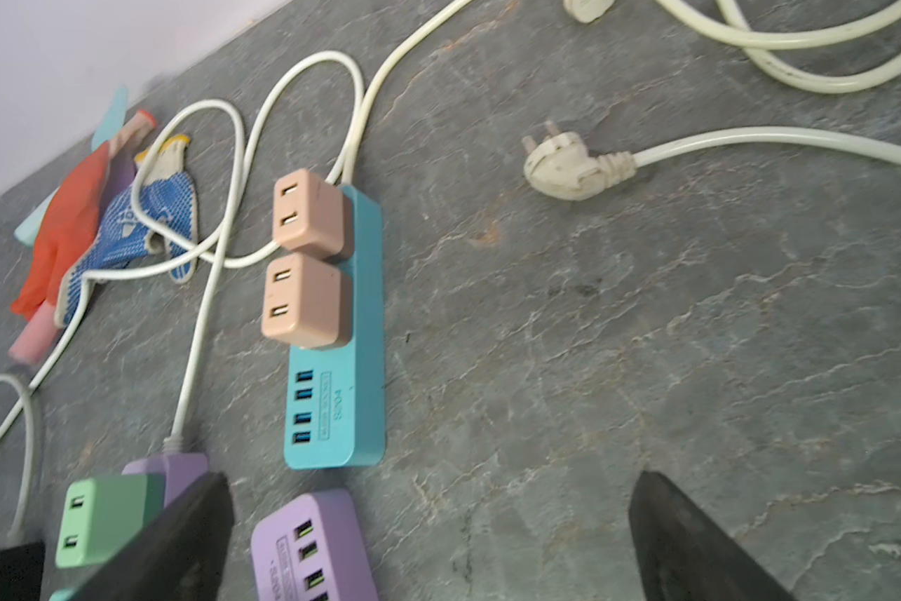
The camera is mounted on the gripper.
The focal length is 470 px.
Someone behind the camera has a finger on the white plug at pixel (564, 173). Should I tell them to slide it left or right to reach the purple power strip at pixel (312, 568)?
Left
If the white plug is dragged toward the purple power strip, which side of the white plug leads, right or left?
Left
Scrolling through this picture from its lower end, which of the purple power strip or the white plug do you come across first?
The purple power strip
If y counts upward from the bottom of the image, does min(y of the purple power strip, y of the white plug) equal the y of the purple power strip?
Yes
